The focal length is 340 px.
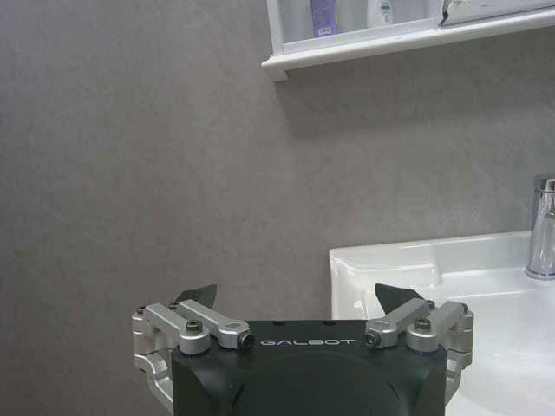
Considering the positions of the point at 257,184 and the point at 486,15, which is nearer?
the point at 486,15

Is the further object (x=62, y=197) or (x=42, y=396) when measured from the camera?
(x=42, y=396)

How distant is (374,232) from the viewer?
72.3cm

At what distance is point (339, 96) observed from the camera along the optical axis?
673mm

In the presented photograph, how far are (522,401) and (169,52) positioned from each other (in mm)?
863

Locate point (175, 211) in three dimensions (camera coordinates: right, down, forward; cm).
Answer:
(-22.8, -0.3, 75.0)

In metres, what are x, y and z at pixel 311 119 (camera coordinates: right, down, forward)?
(0.065, -0.188, 0.688)

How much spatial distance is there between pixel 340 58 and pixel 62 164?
624 mm

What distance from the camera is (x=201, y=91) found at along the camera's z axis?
0.692 meters

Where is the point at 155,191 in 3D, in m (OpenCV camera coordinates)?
(-0.269, -0.047, 0.743)

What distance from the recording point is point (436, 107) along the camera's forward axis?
0.658 metres

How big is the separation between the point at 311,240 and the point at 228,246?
0.605 ft

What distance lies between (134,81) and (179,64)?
0.101 metres

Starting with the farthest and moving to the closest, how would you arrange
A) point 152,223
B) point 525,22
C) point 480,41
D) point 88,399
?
point 88,399
point 152,223
point 480,41
point 525,22

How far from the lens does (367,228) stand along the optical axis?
722 mm

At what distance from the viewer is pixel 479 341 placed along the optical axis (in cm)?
58.0

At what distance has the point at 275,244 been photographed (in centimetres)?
75.1

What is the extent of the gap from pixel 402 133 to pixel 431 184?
11.8 cm

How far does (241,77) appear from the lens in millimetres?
681

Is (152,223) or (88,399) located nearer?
(152,223)

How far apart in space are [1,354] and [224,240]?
0.672m

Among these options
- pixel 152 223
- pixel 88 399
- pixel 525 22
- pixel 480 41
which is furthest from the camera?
pixel 88 399

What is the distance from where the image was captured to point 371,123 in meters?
0.678
